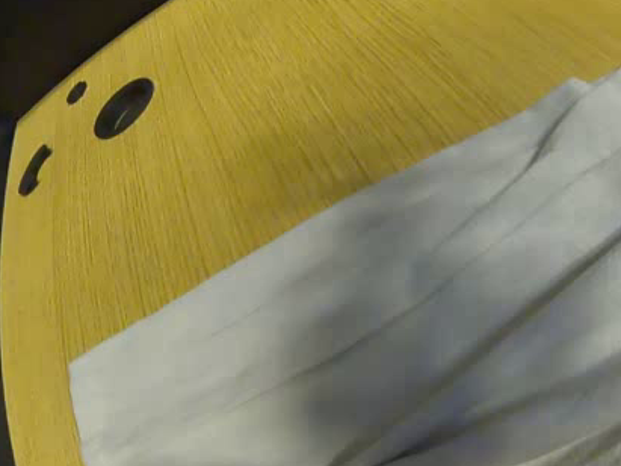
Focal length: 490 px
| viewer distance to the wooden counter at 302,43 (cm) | 26.2 |
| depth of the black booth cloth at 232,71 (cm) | Not visible |
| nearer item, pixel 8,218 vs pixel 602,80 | pixel 602,80 |
